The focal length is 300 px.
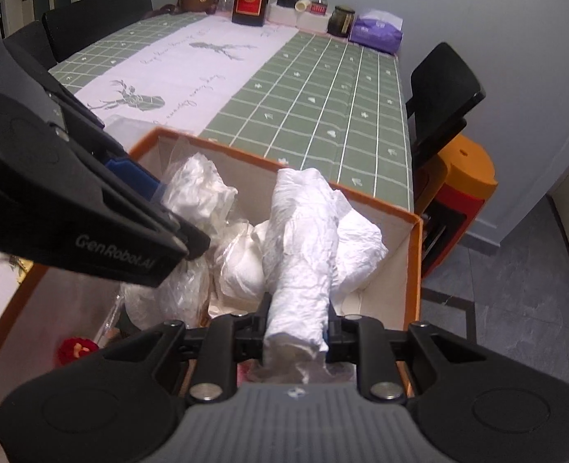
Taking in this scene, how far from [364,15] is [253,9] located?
34.3cm

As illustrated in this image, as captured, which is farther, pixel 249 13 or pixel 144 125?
pixel 249 13

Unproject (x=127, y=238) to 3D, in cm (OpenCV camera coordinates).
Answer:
(-4.4, 0.2, 7.8)

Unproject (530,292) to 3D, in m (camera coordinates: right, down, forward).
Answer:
(1.352, 0.344, 1.284)

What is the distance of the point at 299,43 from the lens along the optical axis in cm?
69.9

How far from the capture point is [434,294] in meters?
1.21

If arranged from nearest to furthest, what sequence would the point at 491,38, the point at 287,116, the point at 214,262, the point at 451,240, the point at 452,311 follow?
the point at 214,262 → the point at 287,116 → the point at 491,38 → the point at 451,240 → the point at 452,311

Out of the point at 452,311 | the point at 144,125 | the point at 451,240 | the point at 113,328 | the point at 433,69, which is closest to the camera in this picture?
the point at 113,328

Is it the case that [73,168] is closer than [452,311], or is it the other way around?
[73,168]

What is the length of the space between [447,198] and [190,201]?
90.5cm

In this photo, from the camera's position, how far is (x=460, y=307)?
1182 mm

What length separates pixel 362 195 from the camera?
208 mm

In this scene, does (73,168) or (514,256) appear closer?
(73,168)

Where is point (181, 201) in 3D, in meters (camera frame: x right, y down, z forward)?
(-0.049, -0.014, 0.141)

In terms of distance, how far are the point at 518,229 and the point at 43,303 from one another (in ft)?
7.15

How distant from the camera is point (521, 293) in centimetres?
126.9

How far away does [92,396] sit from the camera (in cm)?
4.9

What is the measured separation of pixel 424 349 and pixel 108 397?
0.253 ft

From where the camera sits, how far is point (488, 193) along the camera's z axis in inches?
31.87

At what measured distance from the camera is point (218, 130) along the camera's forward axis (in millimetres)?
413

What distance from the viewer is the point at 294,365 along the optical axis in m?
0.09

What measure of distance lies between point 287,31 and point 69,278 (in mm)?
853

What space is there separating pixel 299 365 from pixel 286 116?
432 millimetres
